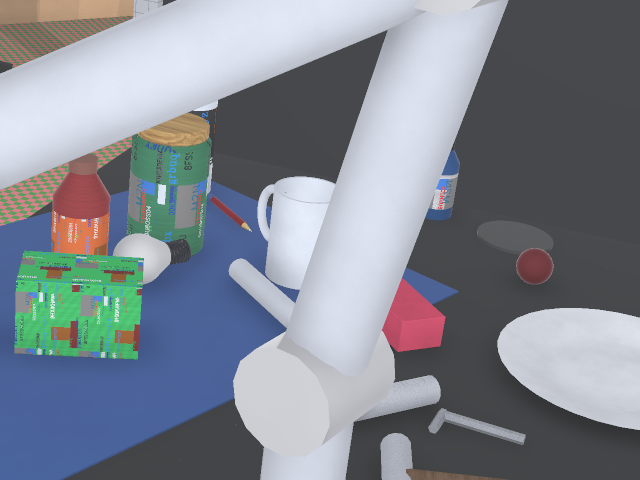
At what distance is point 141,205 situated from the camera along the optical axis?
138.8 cm

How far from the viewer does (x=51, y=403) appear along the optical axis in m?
1.119

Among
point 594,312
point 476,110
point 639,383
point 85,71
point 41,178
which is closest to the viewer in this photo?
point 85,71

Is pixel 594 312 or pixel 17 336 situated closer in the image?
pixel 17 336

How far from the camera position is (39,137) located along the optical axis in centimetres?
71.4

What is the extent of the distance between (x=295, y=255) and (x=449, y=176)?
0.315 metres

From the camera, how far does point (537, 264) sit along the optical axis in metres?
1.449

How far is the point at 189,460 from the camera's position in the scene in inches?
42.01

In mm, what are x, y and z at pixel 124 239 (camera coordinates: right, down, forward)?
(-207, -1, 1335)

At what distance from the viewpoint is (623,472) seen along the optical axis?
3.701 feet

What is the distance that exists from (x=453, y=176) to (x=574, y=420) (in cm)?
48.2

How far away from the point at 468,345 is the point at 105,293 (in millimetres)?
387

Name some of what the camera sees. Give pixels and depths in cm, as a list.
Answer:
- box (78, 305): 117.6 cm
- bottle (81, 210): 128.6 cm

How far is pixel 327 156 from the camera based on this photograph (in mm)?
1776

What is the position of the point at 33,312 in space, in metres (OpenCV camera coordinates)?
(-0.267, 0.068, 1.174)

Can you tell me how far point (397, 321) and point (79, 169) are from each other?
35.8cm

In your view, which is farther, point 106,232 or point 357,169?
point 106,232

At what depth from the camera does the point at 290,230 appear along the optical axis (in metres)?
1.362
